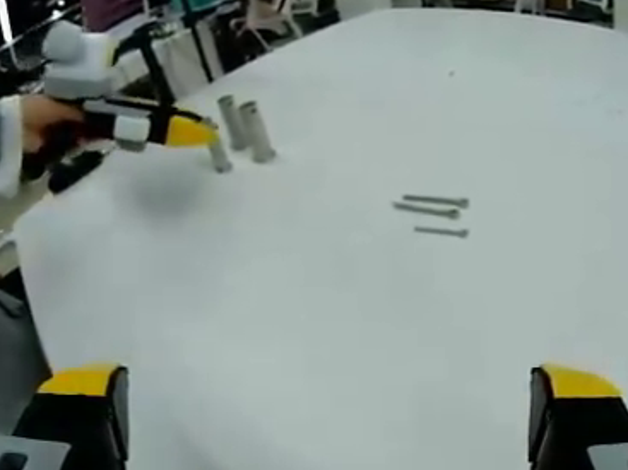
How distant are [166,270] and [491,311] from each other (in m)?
0.246

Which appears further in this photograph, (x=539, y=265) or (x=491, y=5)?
(x=491, y=5)

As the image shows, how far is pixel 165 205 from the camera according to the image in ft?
1.194

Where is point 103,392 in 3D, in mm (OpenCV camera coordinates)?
(-45, 35, 63)

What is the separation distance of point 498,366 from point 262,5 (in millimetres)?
2491

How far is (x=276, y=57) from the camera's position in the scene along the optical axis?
0.744 m

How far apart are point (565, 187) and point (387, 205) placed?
156 millimetres

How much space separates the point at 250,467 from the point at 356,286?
13.0 centimetres

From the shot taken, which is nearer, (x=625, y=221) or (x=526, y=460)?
(x=526, y=460)

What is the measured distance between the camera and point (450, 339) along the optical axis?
0.188 m

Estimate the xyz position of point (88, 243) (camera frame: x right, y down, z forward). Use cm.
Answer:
(-25.1, 1.3, 34.8)

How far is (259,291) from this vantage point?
24.8cm

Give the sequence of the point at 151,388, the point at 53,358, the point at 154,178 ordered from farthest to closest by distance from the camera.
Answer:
the point at 154,178
the point at 53,358
the point at 151,388

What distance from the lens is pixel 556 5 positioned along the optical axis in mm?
3088

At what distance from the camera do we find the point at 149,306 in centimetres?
25.9

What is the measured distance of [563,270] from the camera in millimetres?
195

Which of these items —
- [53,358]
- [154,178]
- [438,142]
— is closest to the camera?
[53,358]

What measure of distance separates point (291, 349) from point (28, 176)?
308 millimetres

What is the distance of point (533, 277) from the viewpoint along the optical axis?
200mm

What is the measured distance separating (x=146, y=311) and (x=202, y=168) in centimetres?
20.7

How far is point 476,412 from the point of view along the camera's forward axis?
15.3 centimetres

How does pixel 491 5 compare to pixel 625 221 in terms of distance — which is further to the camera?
pixel 491 5

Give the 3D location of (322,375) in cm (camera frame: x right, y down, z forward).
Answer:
(0.5, 7.8, 19.1)
